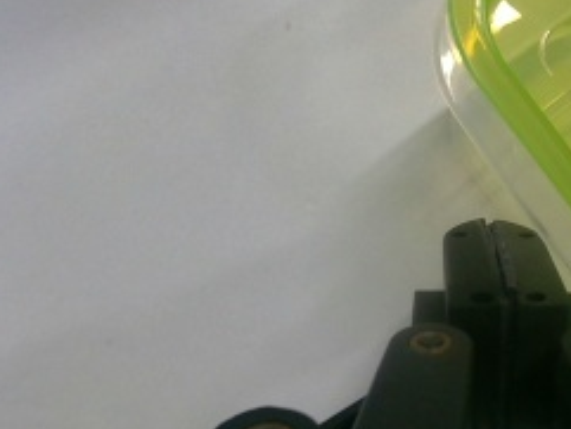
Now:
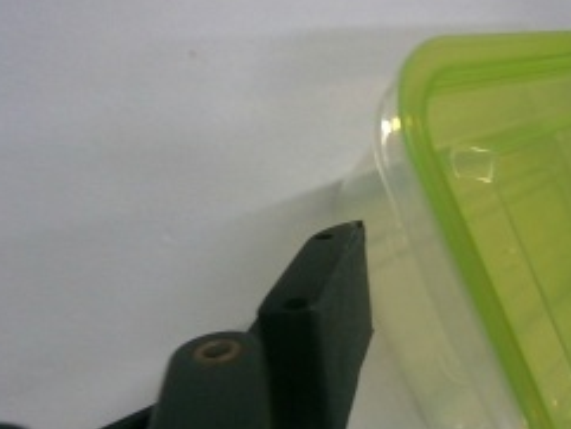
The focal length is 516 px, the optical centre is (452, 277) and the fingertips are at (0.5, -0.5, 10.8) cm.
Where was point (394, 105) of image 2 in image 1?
[449, 33]
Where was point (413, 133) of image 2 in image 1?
[477, 56]
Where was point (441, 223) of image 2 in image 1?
[530, 149]
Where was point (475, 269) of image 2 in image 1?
out of view
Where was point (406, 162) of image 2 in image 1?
[477, 90]
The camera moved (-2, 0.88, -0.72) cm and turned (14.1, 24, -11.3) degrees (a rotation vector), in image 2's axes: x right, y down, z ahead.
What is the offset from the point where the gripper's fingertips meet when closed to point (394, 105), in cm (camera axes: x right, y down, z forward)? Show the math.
In image 1: (449, 33)
Lens distortion: small
Corrected for the turn = (449, 33) rotated by (-14.1, -24, 11.3) degrees = (267, 146)
Parallax in x = 267 − 394 = -127 px
Pixels from centre = 267 − 452 = -185 px
Depth = (focal length × move right − pixels from centre × move ahead) ÷ parallax = (516 × (-2) − (-185) × (-0.72)) ÷ (-127) = (-1032 − 133.2) ÷ (-127) = -1165.2 ÷ (-127) = 9.2 cm
Right of the camera = (x − centre x) × depth ÷ focal length = (394 − 452) × 9.2 ÷ 516 = -1.0 cm
Down from the camera = (y − centre y) × depth ÷ focal length = (105 − 277) × 9.2 ÷ 516 = -3.1 cm
Offset = (right, down, depth) − fingertips = (-1.0, -3.1, 9.2) − (0.5, -0.5, 10.8) = (-1.5, -2.6, -1.6) cm
Is that point where the fingertips would close? no
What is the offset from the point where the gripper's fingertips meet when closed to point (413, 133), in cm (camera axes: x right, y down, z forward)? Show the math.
In image 1: (477, 56)
Lens distortion: small
Corrected for the turn = (477, 56) rotated by (-14.1, -24, 11.3) degrees = (290, 175)
Parallax in x = 290 − 413 = -123 px
Pixels from centre = 290 − 452 = -162 px
Depth = (focal length × move right − pixels from centre × move ahead) ÷ parallax = (516 × (-2) − (-162) × (-0.72)) ÷ (-123) = (-1032 − 116.64) ÷ (-123) = -1148.64 ÷ (-123) = 9.3 cm
Right of the camera = (x − centre x) × depth ÷ focal length = (413 − 452) × 9.3 ÷ 516 = -0.7 cm
Down from the camera = (y − centre y) × depth ÷ focal length = (133 − 277) × 9.3 ÷ 516 = -2.6 cm
Offset = (right, down, depth) − fingertips = (-0.7, -2.6, 9.3) − (0.5, -0.5, 10.8) = (-1.2, -2.1, -1.5) cm
Is that point where the fingertips would close? no
